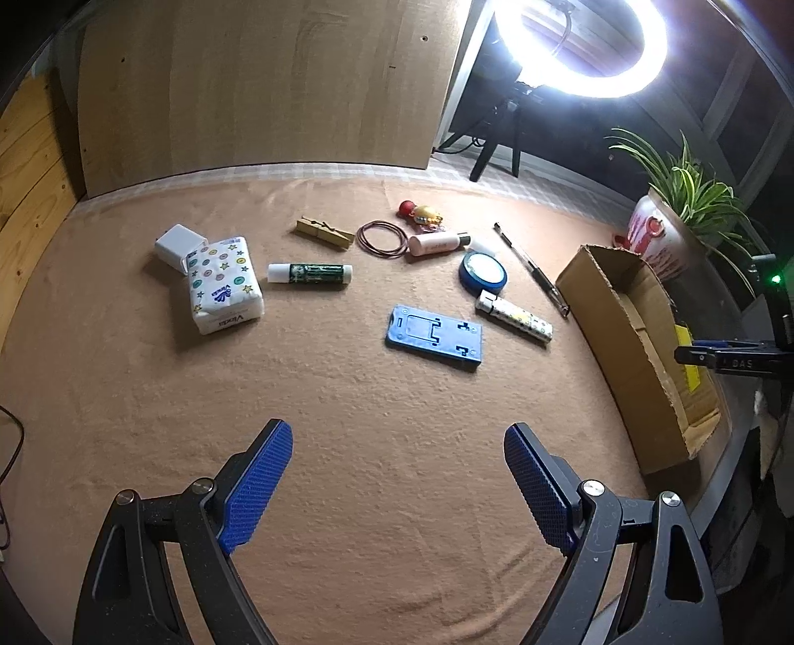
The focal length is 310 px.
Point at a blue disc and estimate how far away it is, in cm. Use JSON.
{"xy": [483, 272], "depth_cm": 30.8}
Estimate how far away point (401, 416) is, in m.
0.219
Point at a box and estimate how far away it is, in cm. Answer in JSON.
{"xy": [620, 347], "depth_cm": 26.6}
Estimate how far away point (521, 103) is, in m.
0.383
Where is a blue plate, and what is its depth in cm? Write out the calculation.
Location: (434, 338)
Endpoints: (389, 322), (481, 346)
Size in the image = √((481 − 389)² + (346 − 322)²) = 95 px
Real size ≈ 8.1 cm
Distance from the camera = focal length × real size ÷ size in the image = 310 × 8.1 ÷ 95 = 26.4 cm
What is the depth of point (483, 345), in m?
0.271
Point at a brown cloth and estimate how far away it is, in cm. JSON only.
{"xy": [323, 422], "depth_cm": 20.4}
